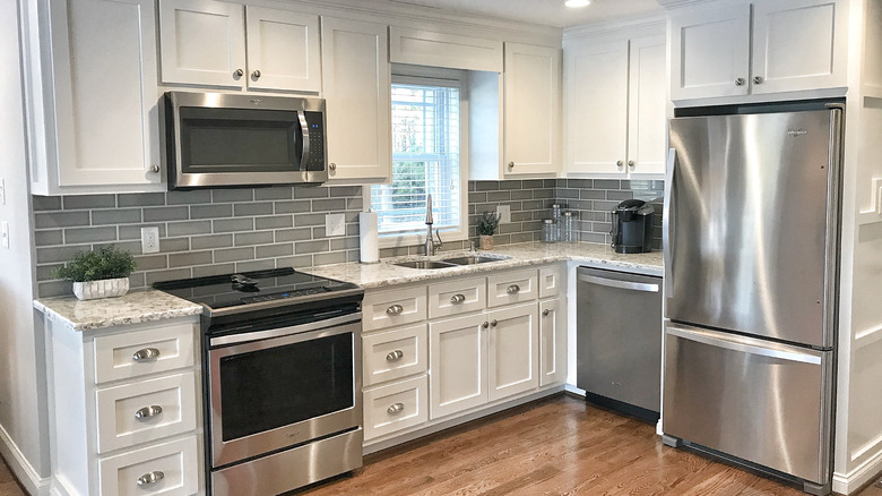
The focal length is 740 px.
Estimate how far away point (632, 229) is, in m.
4.32
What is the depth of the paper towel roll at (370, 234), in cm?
394.9
